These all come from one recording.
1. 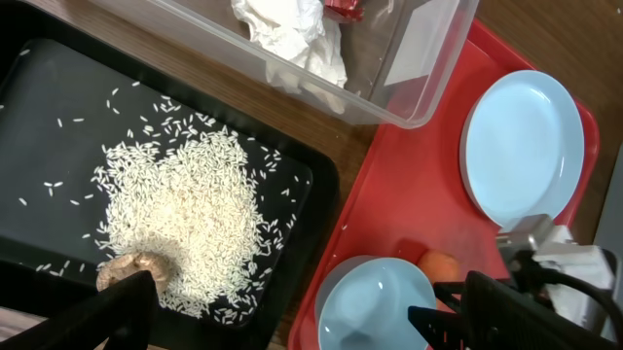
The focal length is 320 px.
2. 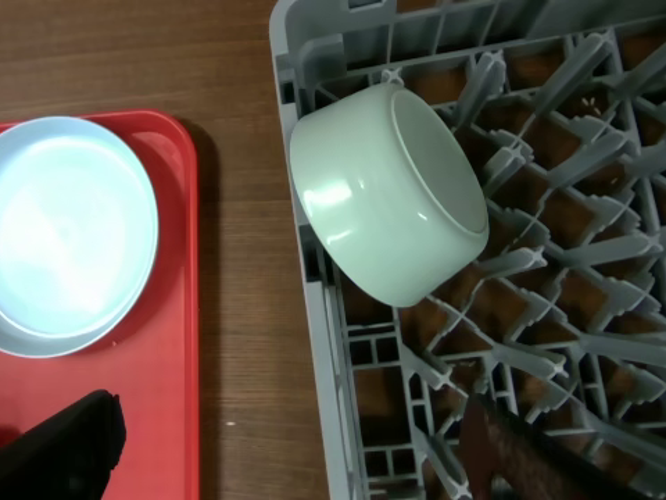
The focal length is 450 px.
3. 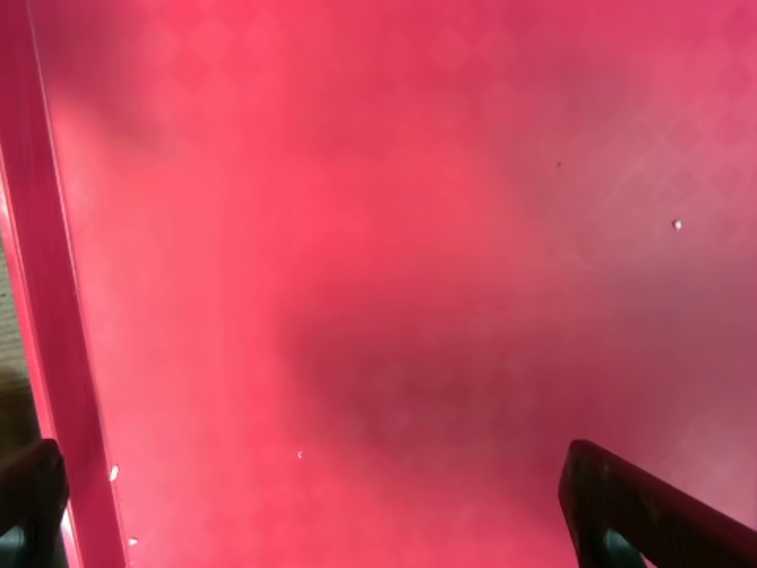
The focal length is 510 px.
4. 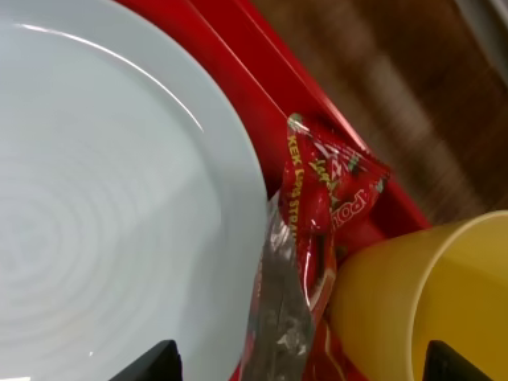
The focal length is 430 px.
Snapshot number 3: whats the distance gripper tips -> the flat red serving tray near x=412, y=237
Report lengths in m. 0.112 m
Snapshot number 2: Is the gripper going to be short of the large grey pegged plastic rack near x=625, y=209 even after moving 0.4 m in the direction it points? nope
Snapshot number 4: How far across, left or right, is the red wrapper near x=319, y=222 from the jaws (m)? 0.005 m to the right
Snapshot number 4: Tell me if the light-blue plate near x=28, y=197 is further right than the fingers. nope
